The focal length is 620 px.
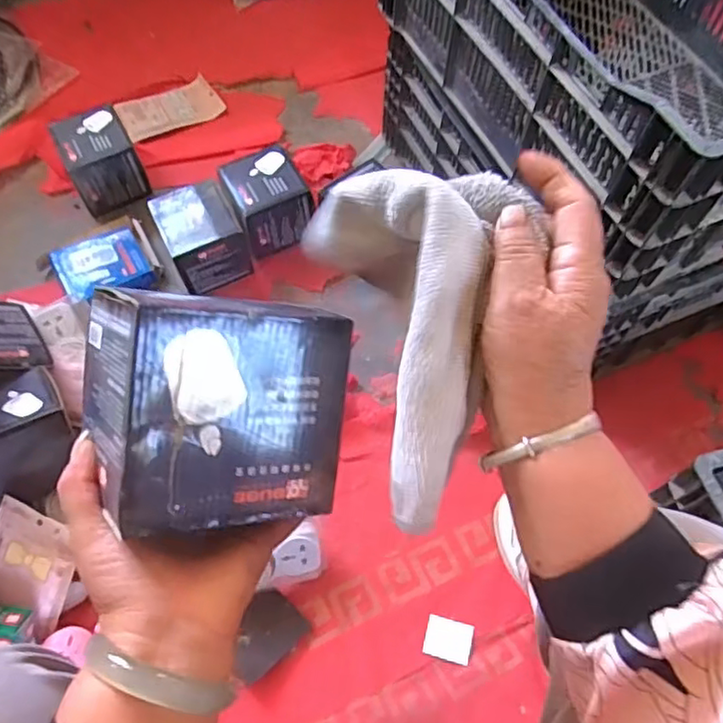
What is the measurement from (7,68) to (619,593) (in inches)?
55.45

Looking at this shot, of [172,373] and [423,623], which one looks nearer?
[172,373]

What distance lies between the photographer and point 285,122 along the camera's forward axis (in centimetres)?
118.7

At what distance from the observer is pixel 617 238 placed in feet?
2.096

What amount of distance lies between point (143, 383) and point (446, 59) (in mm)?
726

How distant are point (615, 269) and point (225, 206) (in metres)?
0.567

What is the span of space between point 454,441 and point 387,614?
54.2cm

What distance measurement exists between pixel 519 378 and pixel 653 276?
501 millimetres

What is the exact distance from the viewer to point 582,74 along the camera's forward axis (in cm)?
61.7

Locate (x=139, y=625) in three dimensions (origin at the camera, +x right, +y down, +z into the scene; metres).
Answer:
(-0.104, 0.124, 0.291)

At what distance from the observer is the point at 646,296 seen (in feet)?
2.401

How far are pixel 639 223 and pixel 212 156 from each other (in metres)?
0.804

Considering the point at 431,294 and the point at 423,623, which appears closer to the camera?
the point at 431,294

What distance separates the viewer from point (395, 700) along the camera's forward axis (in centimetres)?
71.7

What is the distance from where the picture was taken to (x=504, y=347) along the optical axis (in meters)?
0.288

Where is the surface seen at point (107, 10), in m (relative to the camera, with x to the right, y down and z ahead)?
(-0.549, -0.758, 1.342)

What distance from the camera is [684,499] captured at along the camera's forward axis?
25.90 inches

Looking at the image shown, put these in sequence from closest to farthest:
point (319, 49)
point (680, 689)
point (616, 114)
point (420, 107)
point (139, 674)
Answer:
point (680, 689), point (139, 674), point (616, 114), point (420, 107), point (319, 49)

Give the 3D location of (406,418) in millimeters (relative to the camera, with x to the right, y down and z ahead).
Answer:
(21, 27, 295)

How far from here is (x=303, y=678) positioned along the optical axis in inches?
29.16

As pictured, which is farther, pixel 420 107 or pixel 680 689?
pixel 420 107

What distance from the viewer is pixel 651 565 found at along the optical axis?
0.920ft

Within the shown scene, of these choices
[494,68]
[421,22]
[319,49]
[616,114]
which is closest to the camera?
[616,114]
